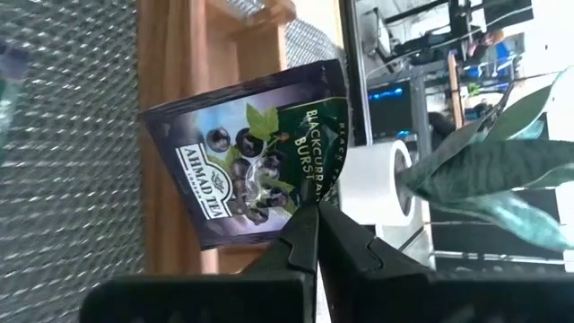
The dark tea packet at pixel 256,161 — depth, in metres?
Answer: About 0.107 metres from the camera.
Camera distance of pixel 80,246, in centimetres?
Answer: 13.0 centimetres or so.
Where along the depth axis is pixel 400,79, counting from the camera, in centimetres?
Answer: About 266.9 centimetres.
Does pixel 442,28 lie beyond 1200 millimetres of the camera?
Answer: yes
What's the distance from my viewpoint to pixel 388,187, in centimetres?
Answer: About 29.5 centimetres.
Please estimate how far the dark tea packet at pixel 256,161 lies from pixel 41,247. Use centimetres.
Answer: Straight line: 9.8 centimetres.
